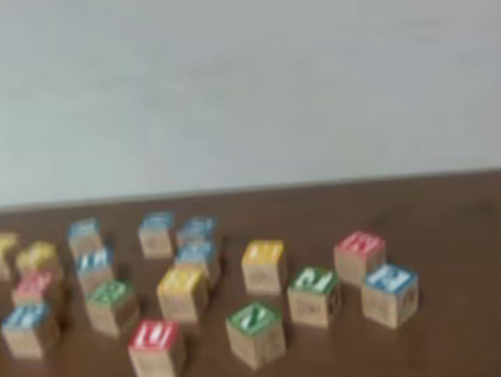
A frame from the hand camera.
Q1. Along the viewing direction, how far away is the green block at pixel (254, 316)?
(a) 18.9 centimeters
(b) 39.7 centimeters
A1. b

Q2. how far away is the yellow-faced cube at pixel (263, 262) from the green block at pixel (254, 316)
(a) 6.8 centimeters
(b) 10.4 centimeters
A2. a

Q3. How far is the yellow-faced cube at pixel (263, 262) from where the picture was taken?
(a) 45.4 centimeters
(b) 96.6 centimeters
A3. a

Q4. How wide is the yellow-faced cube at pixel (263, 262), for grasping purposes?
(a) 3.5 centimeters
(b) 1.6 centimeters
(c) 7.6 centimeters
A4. a

